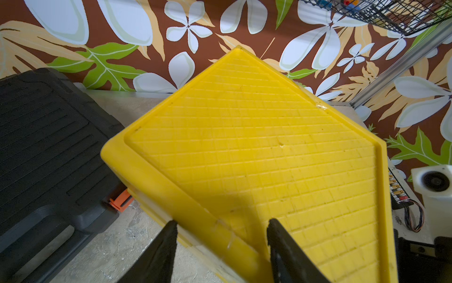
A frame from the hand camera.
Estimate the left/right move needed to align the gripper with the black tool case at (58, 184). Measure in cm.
Just about 21.2 cm left.
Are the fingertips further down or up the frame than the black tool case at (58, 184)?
In the frame, the fingertips appear further down.
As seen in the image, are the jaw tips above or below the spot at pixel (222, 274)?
The jaw tips appear above the spot at pixel (222, 274) in the image.
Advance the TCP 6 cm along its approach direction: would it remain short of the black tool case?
yes
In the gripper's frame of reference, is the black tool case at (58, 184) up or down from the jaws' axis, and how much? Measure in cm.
It's 5.2 cm down.
